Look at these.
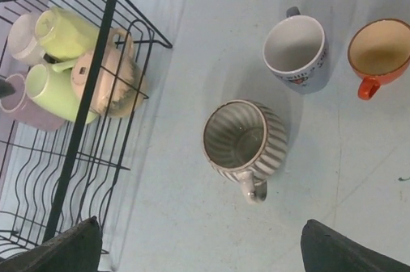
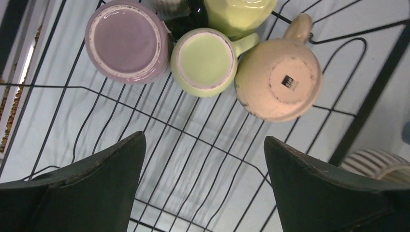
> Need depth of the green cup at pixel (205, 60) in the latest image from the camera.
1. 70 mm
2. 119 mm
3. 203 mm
3.
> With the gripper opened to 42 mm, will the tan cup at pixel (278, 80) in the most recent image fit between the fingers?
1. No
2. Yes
1.
